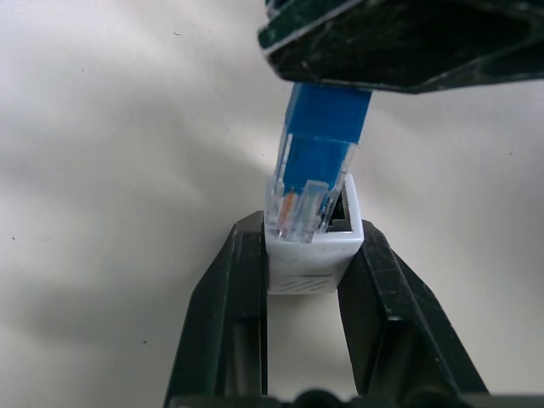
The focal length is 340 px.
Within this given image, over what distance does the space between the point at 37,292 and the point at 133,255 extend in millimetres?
28

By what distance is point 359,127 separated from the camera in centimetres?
6.1

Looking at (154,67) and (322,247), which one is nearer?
(322,247)

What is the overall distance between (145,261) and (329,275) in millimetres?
54

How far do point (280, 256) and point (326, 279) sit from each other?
0.02m

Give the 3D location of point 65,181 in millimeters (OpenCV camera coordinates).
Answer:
(-64, -7, 102)

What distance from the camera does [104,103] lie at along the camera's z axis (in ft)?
0.36

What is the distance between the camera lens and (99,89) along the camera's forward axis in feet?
0.36

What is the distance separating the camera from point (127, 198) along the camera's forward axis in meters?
0.10

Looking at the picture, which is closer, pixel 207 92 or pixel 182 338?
pixel 182 338

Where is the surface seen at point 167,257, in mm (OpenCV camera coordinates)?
(-32, 16, 101)

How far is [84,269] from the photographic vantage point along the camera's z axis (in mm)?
98

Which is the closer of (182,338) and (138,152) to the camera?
(182,338)

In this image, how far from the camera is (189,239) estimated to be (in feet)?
0.34

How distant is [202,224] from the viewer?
104mm

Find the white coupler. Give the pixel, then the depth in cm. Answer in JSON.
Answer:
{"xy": [314, 256], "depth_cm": 7.6}

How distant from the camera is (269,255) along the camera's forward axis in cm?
7.6

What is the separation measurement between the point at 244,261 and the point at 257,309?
1.2 cm
